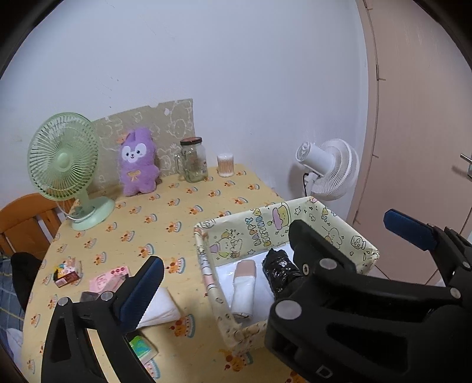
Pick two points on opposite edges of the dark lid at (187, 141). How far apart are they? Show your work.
Physical size ≈ 7.2 cm
Edge pixels: (179, 142), (202, 140)
Apparent size = √((202 − 179)² + (142 − 140)²) = 23 px
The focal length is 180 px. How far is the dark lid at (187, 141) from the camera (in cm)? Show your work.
Depth = focal length × physical size ÷ apparent size = 180 × 7.2 ÷ 23 = 56.3 cm
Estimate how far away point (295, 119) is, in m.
0.753
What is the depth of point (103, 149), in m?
0.514
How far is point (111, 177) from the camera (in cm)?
57.8
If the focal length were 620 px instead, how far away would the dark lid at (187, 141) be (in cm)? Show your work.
Depth = focal length × physical size ÷ apparent size = 620 × 7.2 ÷ 23 = 194.1 cm
